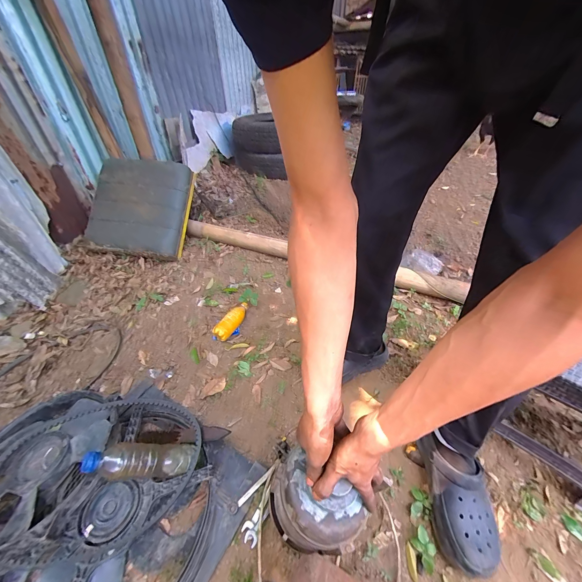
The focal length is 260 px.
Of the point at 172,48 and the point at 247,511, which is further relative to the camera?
the point at 172,48

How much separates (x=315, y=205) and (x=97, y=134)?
1.590 metres

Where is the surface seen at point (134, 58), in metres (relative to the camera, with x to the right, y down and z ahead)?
(-0.818, -1.215, 1.365)

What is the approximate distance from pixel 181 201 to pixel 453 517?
1420 millimetres

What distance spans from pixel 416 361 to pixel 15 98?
1730 mm

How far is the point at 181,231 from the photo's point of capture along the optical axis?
4.111 feet

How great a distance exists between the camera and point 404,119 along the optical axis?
1.370ft

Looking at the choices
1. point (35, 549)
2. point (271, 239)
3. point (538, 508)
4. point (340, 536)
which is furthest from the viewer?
point (271, 239)

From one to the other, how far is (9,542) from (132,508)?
178 millimetres

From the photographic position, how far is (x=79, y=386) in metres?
0.769

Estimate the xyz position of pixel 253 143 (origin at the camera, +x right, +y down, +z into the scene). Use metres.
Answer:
(-0.269, -1.057, 1.876)

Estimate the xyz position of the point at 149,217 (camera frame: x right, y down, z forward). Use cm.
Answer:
(-65.4, -34.0, 120.8)

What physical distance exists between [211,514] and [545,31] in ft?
3.098

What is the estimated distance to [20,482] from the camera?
1.716 feet

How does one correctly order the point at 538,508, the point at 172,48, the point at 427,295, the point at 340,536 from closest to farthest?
the point at 340,536 → the point at 538,508 → the point at 427,295 → the point at 172,48

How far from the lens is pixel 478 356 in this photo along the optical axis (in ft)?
0.785

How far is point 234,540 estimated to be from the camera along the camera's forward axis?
0.527m

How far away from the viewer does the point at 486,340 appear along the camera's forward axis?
23.7 centimetres

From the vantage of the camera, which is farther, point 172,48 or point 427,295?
point 172,48

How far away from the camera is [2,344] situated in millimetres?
863

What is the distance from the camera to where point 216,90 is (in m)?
2.004

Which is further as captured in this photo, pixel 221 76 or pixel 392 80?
pixel 221 76

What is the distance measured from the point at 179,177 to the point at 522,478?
1.595 metres
